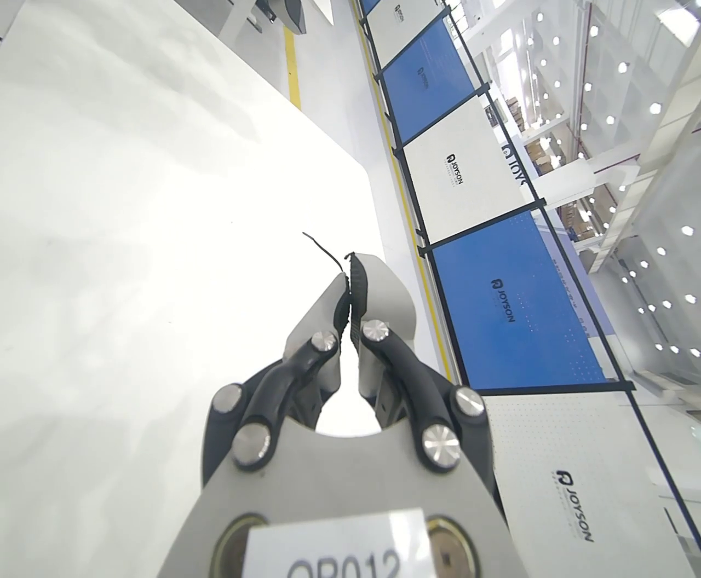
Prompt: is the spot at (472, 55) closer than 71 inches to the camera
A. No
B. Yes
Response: A.

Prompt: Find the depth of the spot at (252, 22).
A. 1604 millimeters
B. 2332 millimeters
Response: A.

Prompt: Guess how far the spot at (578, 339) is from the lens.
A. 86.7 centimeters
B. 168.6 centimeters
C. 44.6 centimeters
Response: B.

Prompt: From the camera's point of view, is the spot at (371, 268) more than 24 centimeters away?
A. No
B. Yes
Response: A.

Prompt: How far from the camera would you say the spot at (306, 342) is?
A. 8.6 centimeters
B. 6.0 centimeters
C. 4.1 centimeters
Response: A.

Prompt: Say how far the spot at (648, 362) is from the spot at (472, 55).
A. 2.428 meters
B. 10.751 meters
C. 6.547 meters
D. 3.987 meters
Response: C.

